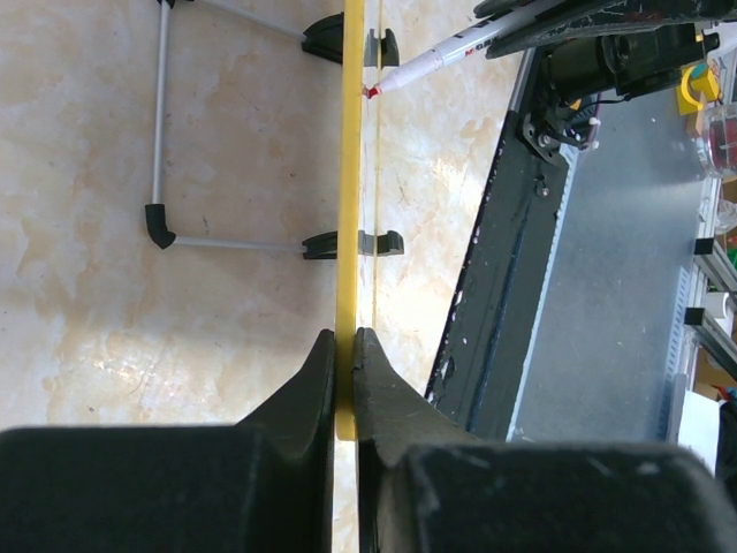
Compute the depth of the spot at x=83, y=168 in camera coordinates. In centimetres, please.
25.6 cm
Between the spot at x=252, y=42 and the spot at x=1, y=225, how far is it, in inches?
7.4 in
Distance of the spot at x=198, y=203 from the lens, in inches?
11.7 in
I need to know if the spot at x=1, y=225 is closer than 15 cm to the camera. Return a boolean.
False
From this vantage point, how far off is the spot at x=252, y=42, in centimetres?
32.3 cm
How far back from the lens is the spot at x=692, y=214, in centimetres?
84.9 cm
